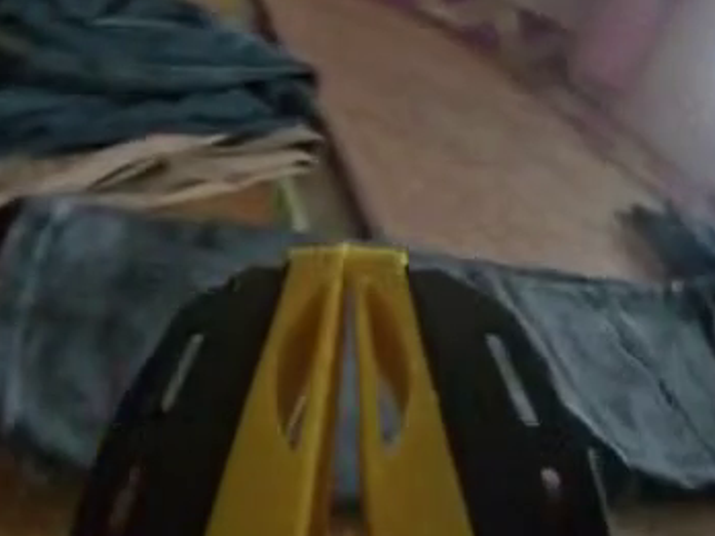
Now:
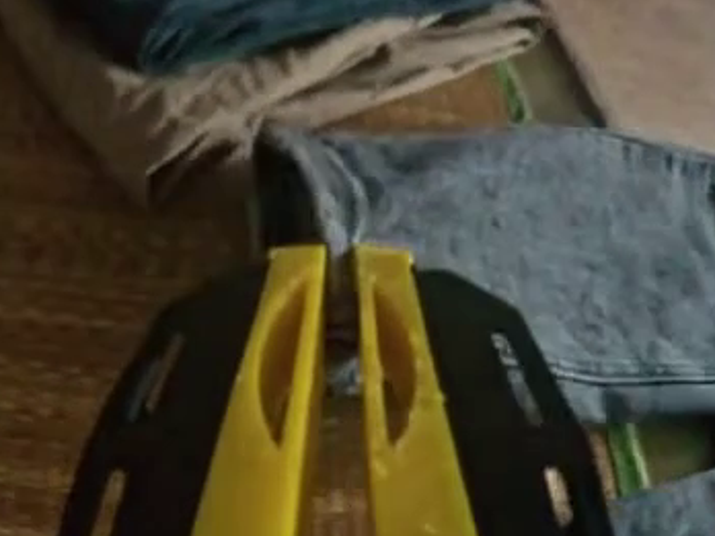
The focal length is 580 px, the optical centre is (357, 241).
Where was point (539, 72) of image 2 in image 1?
[318, 189]
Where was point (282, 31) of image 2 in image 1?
[70, 137]
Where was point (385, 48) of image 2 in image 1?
[163, 161]
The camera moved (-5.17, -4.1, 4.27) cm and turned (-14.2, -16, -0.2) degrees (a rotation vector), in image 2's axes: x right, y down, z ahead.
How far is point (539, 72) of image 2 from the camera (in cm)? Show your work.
In image 1: (318, 189)
Lens distortion: too large to triangulate
Depth ≈ 55.8 cm
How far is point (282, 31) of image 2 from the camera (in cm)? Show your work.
In image 1: (70, 137)
Lens distortion: too large to triangulate
Depth ≈ 36.7 cm
